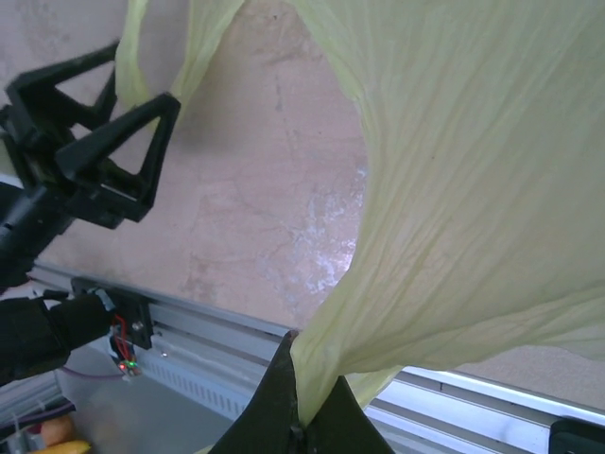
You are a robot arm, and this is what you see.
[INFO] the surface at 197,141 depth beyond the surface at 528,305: 13.8 cm
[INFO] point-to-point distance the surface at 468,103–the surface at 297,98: 11.5 cm
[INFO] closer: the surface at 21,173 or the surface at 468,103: the surface at 468,103
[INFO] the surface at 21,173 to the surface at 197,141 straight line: 13.8 cm
